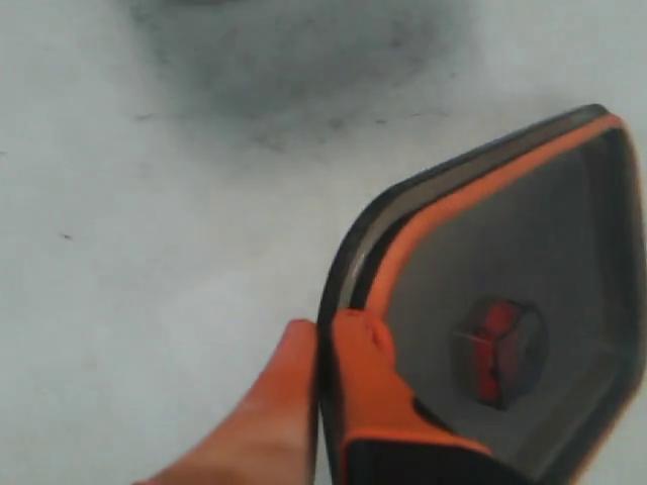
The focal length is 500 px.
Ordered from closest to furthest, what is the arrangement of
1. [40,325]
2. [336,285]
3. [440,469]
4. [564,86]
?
[440,469] < [336,285] < [40,325] < [564,86]

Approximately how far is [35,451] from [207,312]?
0.293 feet

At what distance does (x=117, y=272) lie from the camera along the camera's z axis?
0.21m

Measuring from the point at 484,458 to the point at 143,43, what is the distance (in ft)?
0.66

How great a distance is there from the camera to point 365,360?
93 mm

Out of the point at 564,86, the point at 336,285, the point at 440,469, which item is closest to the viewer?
the point at 440,469

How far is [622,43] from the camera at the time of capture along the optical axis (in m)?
0.28

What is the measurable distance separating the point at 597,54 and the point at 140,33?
0.23m

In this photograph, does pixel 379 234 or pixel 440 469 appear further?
pixel 379 234

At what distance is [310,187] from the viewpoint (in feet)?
0.77

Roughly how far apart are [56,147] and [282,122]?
9.4 centimetres

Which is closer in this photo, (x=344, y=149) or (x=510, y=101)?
(x=344, y=149)

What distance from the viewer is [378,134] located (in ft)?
0.79

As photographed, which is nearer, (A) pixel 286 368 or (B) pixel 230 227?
(A) pixel 286 368

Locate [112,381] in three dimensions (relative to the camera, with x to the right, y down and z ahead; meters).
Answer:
(-0.090, 0.069, 0.217)

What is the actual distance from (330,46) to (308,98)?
0.084ft

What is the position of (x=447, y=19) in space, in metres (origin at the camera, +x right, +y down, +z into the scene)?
(0.061, -0.098, 0.245)

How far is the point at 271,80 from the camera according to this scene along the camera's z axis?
0.736ft

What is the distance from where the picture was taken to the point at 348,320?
0.11 metres

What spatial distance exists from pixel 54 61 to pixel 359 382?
0.18 metres

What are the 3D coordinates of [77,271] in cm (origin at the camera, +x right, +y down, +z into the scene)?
(-10.2, 2.1, 21.0)

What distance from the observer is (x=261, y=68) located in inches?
8.77

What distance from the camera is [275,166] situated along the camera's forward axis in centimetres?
22.8
